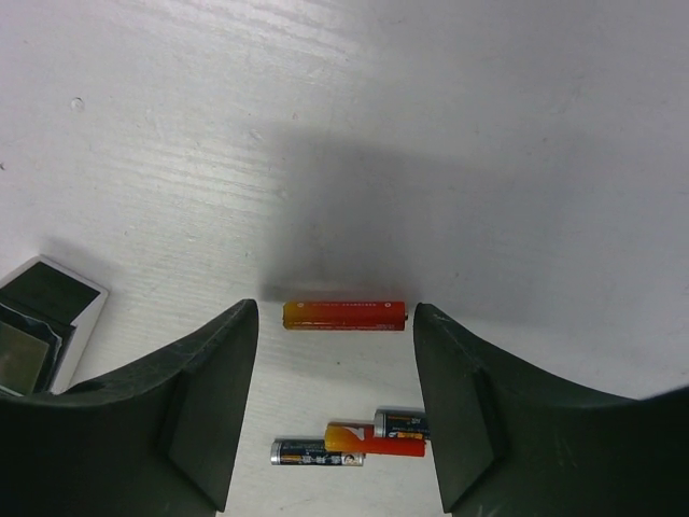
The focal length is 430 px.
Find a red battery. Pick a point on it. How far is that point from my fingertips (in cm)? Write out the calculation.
Where the fingertips would meet: pixel (333, 310), depth ≈ 14.9 cm
Red battery: pixel (299, 315), depth ≈ 15.1 cm
Ahead = object depth - fingertip depth = 15.1 - 14.9 = 0.2 cm
Right of the fingertips ≈ -1.2 cm
Down from the fingertips ≈ 0.2 cm
Total distance = √(ahead² + right² + down²) = √(0.2² + (-1.2)² + 0.2²) = 1.2 cm
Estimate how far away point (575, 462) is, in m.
0.053
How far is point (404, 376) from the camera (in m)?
0.170
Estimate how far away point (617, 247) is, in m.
0.134
